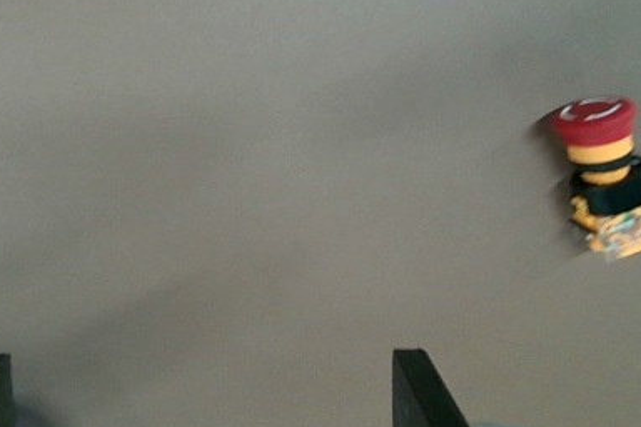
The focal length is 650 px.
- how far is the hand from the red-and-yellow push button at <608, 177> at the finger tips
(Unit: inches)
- 9.8 in
